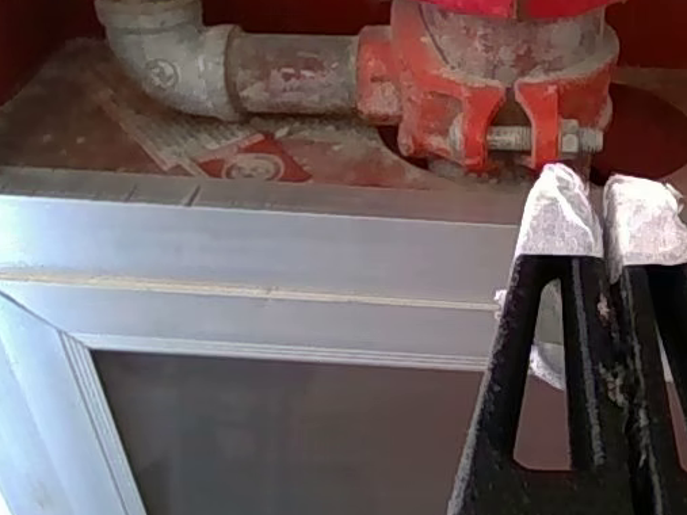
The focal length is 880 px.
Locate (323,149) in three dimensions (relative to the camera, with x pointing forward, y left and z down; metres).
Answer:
(0.385, 0.007, -0.046)

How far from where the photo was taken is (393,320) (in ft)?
1.122

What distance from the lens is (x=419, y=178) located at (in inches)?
14.10

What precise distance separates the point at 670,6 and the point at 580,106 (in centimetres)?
11.7

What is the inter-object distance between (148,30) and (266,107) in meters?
0.055

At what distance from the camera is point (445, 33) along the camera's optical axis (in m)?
0.329

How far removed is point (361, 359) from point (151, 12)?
0.532 ft

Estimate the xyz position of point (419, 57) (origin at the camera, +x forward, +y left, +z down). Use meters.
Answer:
(0.343, -0.030, -0.078)

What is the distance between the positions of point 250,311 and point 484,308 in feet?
0.297

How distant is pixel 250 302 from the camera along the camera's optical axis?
0.349 m

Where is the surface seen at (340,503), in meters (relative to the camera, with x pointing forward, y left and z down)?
(0.428, 0.000, 0.116)

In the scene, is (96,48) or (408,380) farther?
(96,48)

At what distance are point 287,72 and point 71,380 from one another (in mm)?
158

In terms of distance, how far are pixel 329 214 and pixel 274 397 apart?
0.100 metres

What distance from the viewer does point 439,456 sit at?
15.58 inches

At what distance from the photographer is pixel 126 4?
0.370 meters

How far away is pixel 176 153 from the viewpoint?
0.390 meters

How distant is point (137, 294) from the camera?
1.174 ft

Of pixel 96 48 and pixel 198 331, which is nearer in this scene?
pixel 198 331

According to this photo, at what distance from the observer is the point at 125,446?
16.63 inches
